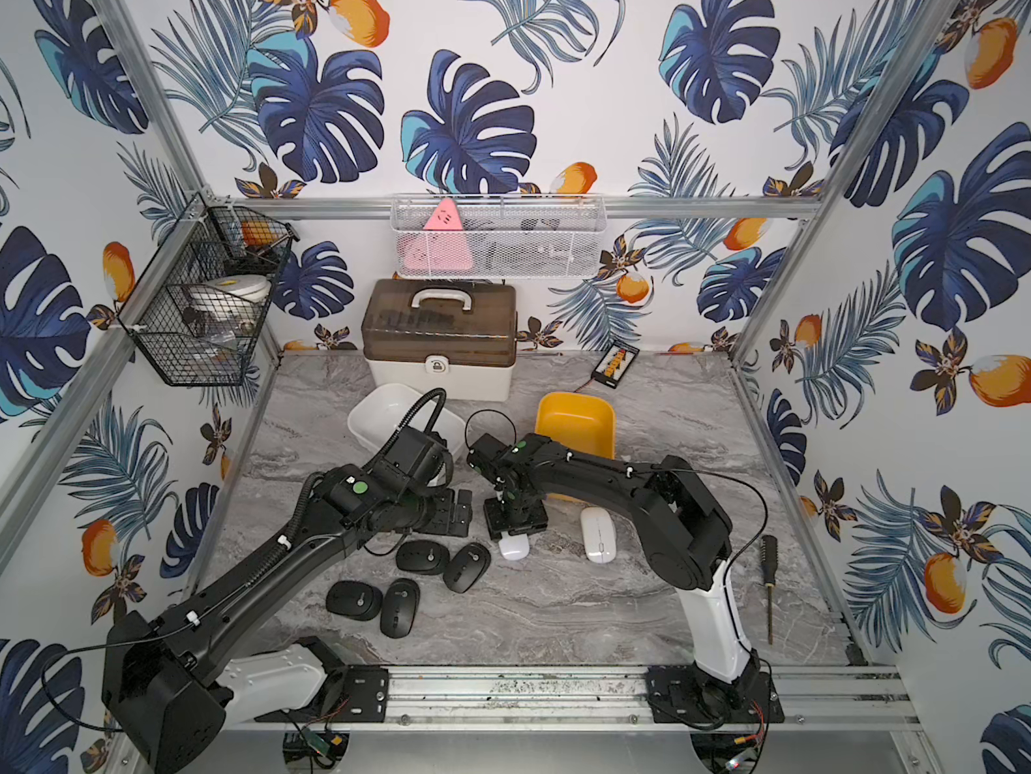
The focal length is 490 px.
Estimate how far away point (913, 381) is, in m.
0.755
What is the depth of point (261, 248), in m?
0.948
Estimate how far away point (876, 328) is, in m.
0.831
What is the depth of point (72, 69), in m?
0.663
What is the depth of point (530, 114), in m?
0.830
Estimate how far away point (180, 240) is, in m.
0.859
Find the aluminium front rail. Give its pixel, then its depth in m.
(421, 697), 0.772 m
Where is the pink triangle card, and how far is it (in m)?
(441, 247), 0.885 m
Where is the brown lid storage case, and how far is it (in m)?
(441, 338), 0.984 m
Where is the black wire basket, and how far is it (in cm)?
(197, 318), 95.7 cm
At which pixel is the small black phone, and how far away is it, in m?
(616, 362), 1.199 m
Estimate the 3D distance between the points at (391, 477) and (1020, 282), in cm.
81.3
